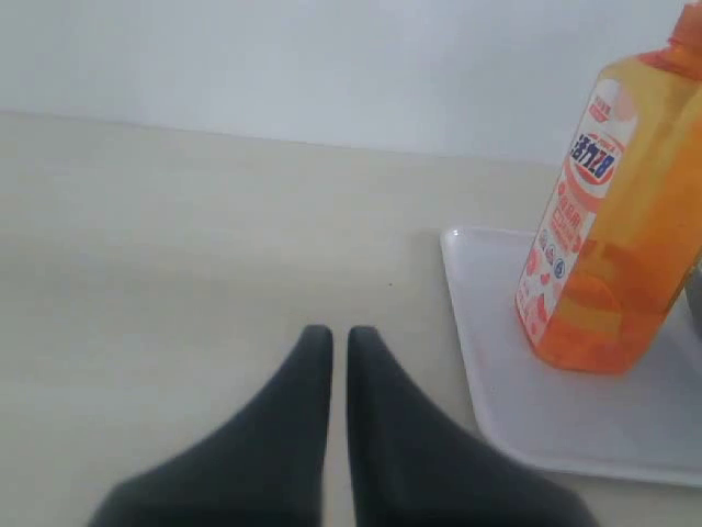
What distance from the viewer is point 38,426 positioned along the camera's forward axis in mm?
296

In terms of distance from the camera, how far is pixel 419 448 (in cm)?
6.9

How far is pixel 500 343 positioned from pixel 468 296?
51 mm

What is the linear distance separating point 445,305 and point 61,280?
281 millimetres

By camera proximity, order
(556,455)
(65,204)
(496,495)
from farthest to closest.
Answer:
(65,204)
(556,455)
(496,495)

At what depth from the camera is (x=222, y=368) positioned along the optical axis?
0.332 meters

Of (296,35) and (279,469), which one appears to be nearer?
(279,469)

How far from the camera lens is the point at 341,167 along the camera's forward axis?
587 mm

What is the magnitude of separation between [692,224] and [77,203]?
45.9 centimetres

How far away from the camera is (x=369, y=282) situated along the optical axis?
0.422 meters

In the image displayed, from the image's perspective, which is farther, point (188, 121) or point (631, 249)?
point (188, 121)

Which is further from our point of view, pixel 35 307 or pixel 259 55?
pixel 259 55

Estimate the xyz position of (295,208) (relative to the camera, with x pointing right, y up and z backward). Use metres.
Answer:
(-0.050, 0.029, -0.507)

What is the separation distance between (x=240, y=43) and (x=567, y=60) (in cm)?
33.0

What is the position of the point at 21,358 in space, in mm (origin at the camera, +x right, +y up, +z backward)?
(-200, -73, -334)

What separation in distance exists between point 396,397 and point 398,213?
0.434 meters

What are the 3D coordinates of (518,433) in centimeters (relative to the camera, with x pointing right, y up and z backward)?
(9.9, -11.2, -31.6)

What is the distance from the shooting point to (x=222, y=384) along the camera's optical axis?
0.320 m

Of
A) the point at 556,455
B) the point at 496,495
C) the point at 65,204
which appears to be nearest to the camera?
the point at 496,495

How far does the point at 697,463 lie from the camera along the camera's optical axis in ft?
1.001

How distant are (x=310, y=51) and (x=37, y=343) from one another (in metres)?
0.360

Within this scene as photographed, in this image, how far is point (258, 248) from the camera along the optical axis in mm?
447

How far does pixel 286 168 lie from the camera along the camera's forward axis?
0.573 metres
